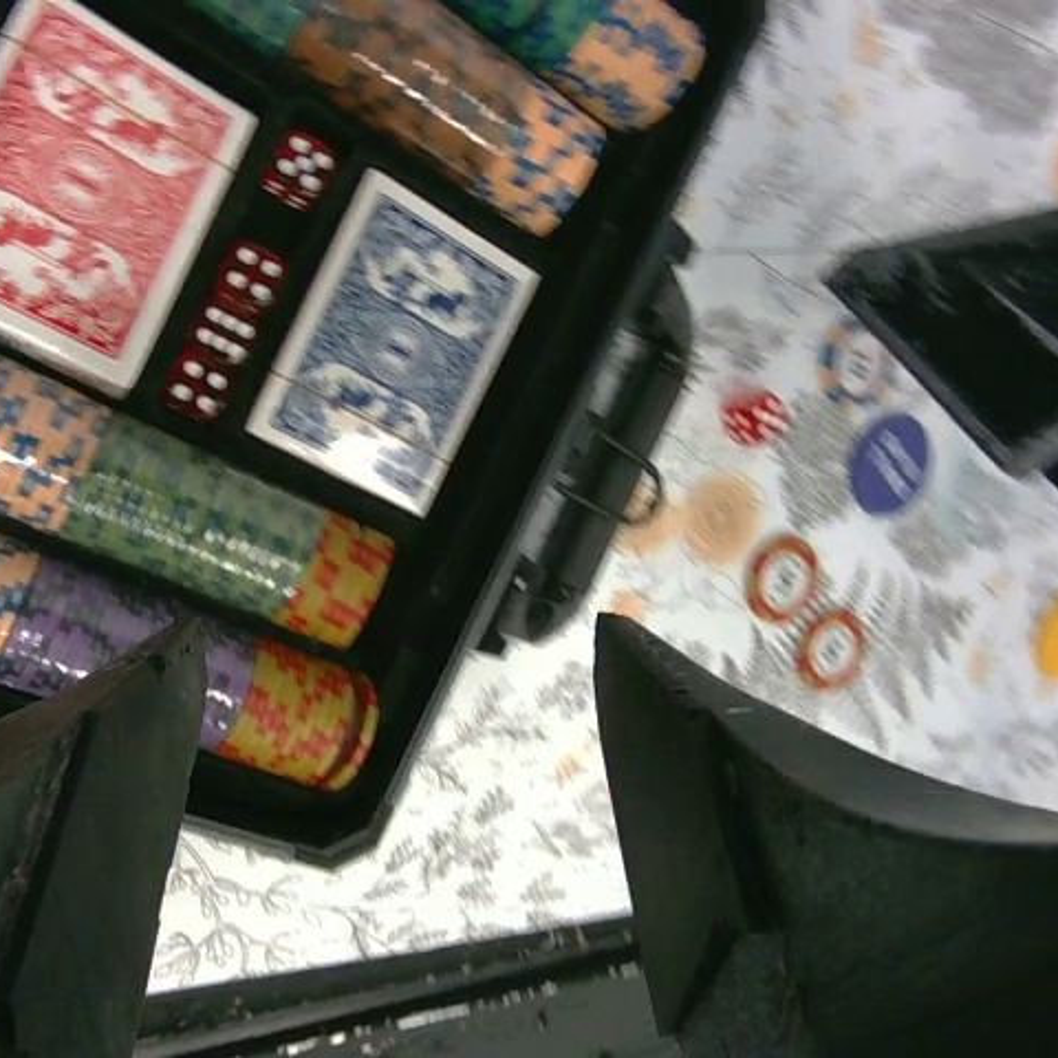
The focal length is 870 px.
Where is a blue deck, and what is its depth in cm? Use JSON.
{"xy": [395, 331], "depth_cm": 27.5}
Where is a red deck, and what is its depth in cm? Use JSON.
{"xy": [67, 179], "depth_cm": 22.7}
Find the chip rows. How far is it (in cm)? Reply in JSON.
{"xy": [89, 472], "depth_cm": 22.9}
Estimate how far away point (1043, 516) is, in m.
0.44
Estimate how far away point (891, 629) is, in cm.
41.5
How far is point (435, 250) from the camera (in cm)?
27.5
